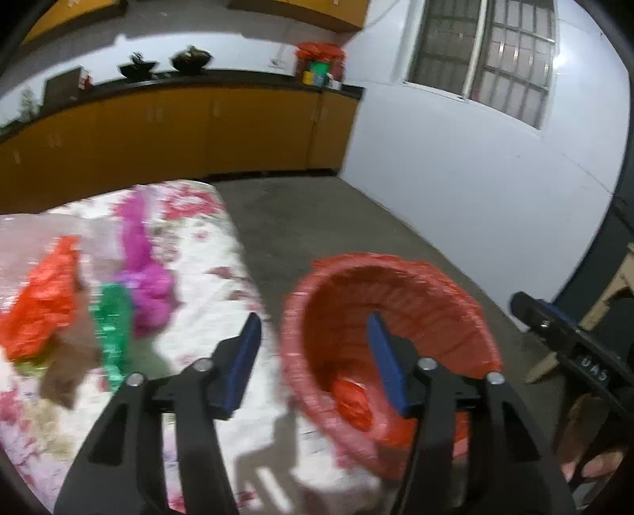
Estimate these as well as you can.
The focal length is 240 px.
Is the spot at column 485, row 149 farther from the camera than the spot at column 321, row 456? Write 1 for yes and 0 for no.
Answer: 1
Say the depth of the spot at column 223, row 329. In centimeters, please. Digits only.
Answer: 20.8
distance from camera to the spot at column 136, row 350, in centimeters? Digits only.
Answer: 16.5
